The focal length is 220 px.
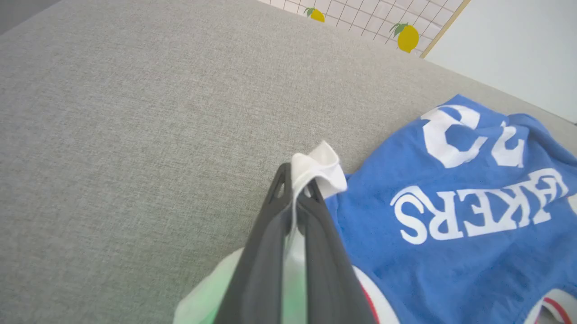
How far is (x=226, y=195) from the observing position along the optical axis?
14.6 centimetres

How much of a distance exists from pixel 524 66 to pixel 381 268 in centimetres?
132.4

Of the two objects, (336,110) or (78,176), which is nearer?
(78,176)

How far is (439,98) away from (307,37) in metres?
0.183

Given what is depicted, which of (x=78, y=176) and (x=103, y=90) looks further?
(x=103, y=90)

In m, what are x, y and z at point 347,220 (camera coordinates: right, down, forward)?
(0.041, 0.044, 0.149)

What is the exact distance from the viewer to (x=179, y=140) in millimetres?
159

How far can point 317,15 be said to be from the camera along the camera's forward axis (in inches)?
28.68

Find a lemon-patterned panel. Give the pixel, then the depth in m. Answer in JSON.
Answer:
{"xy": [408, 38], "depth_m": 0.741}

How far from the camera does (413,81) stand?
0.283 metres

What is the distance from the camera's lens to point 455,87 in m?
0.309

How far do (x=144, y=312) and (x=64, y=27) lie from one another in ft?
0.875

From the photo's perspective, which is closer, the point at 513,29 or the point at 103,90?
the point at 103,90

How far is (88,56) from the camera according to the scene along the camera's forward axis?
0.186 metres

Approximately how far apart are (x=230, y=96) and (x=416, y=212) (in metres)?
0.175

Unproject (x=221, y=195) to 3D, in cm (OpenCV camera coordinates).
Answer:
(-4.3, 2.6, 14.6)

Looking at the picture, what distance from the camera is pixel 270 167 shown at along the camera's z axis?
0.536ft

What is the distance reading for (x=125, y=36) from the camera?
8.20 inches
